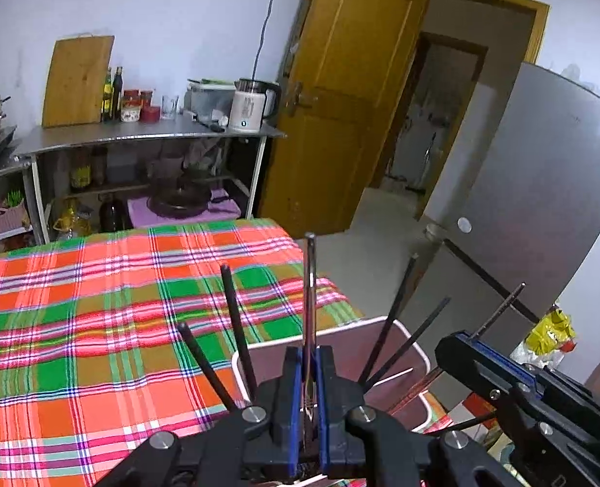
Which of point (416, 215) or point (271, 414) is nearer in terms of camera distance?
point (271, 414)

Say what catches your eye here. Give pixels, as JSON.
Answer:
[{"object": "thin metal utensil", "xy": [309, 294]}, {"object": "pink holder", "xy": [401, 333]}]

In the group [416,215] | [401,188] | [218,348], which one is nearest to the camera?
[218,348]

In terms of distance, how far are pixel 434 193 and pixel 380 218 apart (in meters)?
0.697

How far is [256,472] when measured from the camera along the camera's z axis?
0.193ft

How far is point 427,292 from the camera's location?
1.110 m

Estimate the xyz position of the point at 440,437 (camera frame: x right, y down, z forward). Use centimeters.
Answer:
(3.7, 5.0, 6.0)

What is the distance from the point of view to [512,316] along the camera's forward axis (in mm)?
817

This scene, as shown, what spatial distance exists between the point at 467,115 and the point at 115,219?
286.7 cm

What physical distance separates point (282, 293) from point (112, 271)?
269mm

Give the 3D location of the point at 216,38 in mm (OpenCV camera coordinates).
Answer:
(-428, -1075, 1241)

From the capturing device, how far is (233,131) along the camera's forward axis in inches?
46.26

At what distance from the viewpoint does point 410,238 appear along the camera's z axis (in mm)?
2487

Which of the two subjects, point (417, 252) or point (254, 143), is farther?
point (417, 252)

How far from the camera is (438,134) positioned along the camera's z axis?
3.455 metres

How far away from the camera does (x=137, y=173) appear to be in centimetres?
130.3

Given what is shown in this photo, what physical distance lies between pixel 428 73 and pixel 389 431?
3688 mm

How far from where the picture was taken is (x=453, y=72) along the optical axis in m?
2.515
